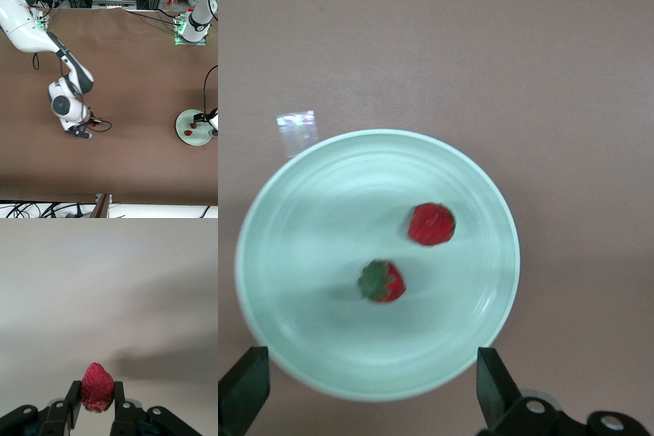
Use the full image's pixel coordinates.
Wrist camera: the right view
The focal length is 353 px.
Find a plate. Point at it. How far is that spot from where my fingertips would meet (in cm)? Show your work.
Where the fingertips would meet: pixel (373, 354), depth ≈ 16.4 cm
Plate: pixel (286, 354), depth ≈ 25.1 cm
Ahead = object depth - fingertip depth = 25.1 - 16.4 = 8.7 cm
Right of the fingertips ≈ -6.9 cm
Down from the fingertips ≈ 3.3 cm
Straight-line distance = sqrt(ahead^2 + right^2 + down^2) = sqrt(8.7^2 + (-6.9)^2 + 3.3^2) = 11.6 cm
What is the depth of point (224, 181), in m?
0.25
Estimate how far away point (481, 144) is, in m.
0.26
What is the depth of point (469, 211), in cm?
25.8
